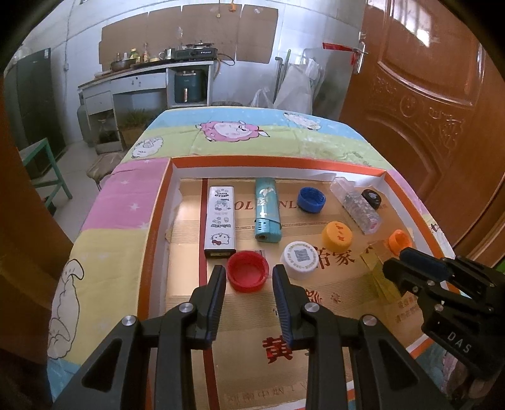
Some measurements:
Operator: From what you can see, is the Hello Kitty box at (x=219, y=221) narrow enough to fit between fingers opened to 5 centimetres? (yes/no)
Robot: yes
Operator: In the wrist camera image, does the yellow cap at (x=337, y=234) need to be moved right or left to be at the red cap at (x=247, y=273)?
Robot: left
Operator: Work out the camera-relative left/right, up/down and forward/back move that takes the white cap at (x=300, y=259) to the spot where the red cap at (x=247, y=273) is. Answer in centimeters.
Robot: left 4.0 centimetres, down 1.0 centimetres and back 0.2 centimetres
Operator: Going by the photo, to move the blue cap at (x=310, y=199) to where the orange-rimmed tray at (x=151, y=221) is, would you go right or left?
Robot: left
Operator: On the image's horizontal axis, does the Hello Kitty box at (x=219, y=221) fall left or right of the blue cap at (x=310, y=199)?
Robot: left
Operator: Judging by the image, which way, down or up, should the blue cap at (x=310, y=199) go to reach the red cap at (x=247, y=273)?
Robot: down
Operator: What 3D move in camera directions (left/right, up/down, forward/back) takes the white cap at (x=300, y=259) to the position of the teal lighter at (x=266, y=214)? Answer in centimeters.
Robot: left 2.3 centimetres, up 3.5 centimetres and forward 2.9 centimetres
